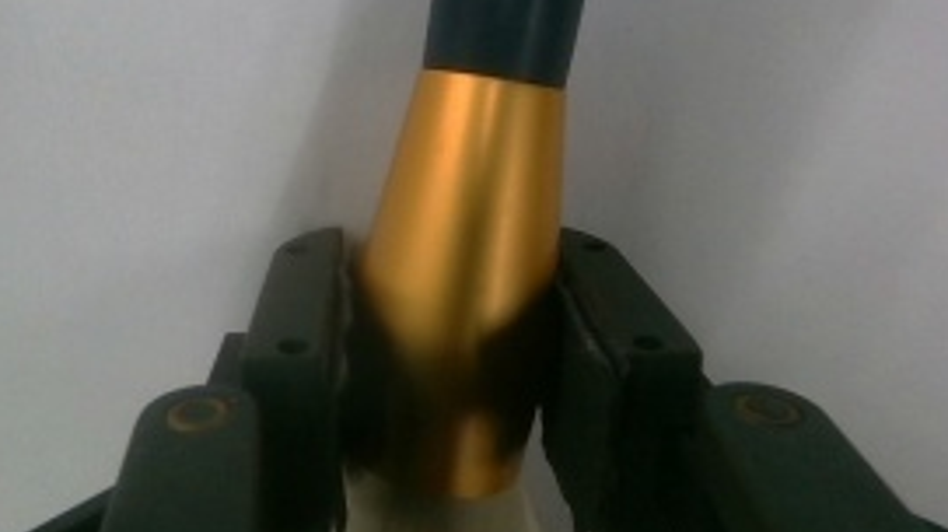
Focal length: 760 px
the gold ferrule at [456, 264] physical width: 1.9 cm
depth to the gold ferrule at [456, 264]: 7.3 cm
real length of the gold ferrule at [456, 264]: 4.0 cm
